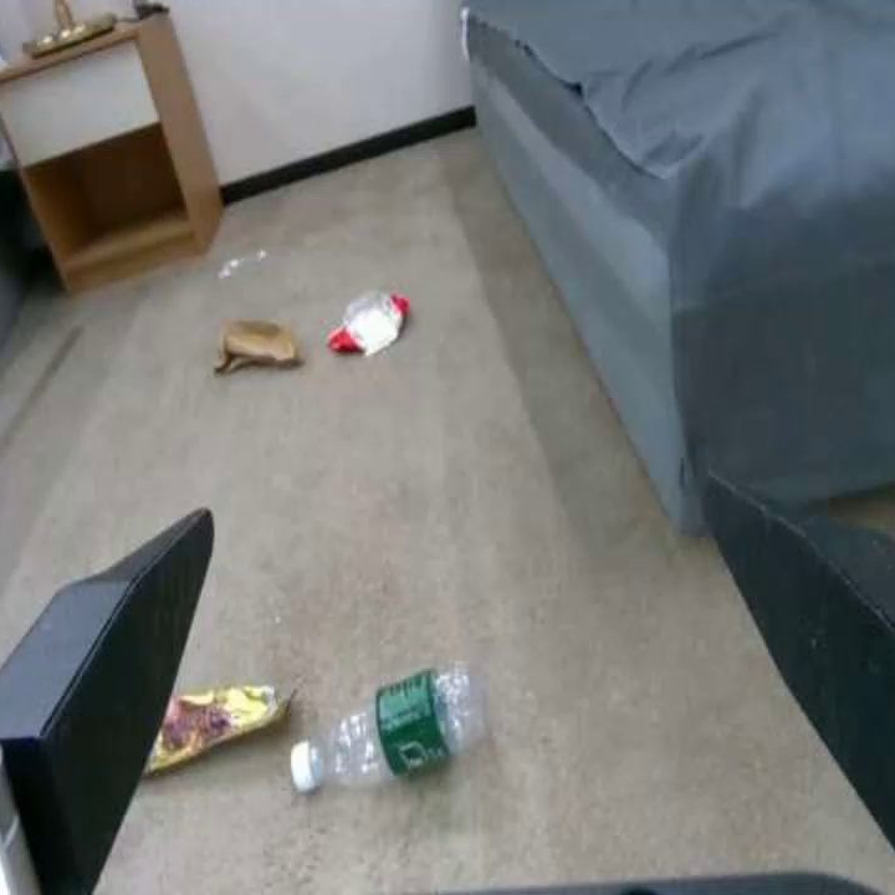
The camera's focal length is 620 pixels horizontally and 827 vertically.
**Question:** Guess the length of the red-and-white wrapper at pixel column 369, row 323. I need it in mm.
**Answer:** Somewhere around 116 millimeters.

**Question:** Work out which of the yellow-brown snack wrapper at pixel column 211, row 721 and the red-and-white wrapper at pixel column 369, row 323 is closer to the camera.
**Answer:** the yellow-brown snack wrapper

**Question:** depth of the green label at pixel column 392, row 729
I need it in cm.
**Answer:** Estimated at 52.4 centimeters.

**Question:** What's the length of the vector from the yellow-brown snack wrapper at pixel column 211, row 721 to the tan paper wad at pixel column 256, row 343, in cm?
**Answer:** It's about 61.7 centimeters.

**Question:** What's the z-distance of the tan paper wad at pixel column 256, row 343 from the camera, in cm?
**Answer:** Close to 113.3 centimeters.

